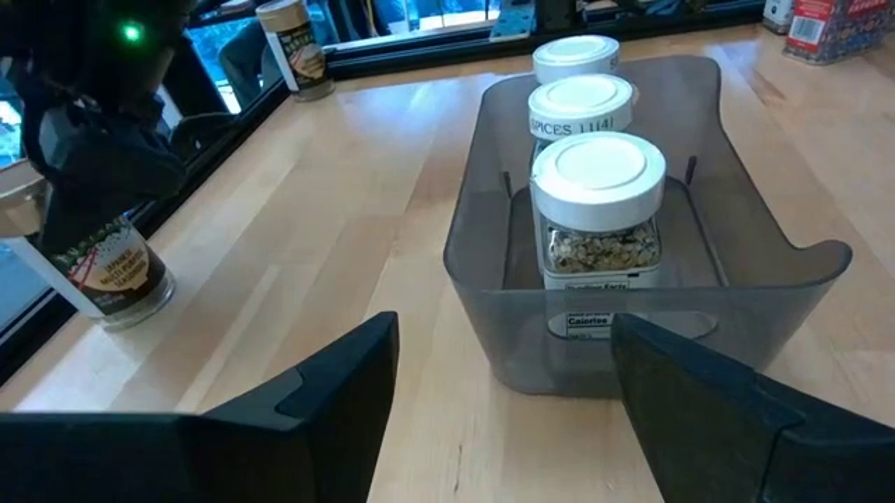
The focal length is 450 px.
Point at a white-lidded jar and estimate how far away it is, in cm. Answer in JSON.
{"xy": [579, 55], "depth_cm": 23.1}
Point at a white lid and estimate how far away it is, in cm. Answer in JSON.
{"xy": [597, 172], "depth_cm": 15.3}
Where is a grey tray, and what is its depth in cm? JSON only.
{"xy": [753, 305], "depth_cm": 14.6}
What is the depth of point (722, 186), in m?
0.251
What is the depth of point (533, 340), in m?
0.180
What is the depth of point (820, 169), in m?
0.297
